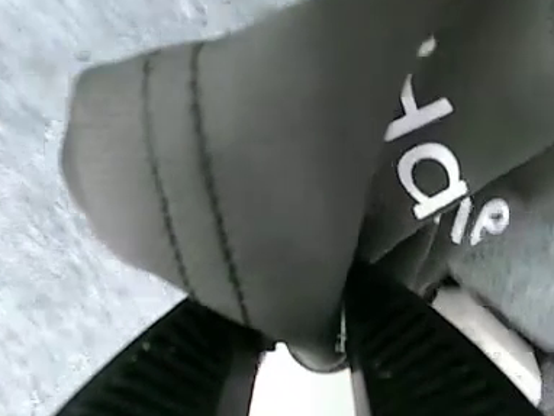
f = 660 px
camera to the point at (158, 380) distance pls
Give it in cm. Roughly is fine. 10 cm.
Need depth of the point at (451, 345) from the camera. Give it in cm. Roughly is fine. 10 cm.
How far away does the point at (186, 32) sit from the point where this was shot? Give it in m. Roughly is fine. 0.18 m.
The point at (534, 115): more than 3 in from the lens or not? Yes.
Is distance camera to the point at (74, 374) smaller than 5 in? No.
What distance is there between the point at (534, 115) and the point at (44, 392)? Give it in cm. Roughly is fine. 23 cm.
